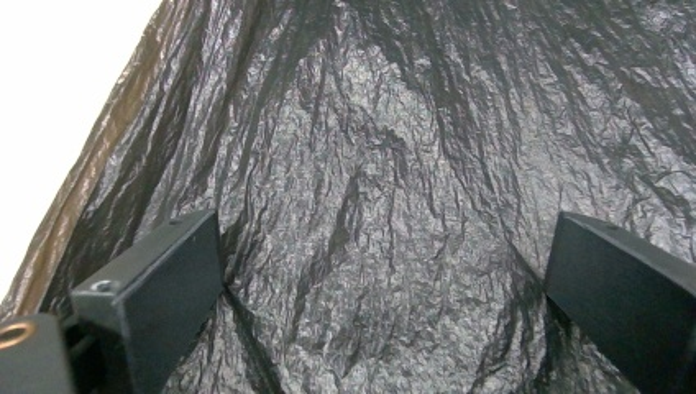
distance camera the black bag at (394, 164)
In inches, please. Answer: 4.9
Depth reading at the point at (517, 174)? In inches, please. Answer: 5.0
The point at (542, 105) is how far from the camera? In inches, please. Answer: 5.5
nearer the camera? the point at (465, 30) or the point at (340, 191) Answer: point at (340, 191)
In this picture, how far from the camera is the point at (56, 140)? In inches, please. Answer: 5.4
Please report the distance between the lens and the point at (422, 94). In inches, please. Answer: 5.7
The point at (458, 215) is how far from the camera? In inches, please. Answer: 4.6
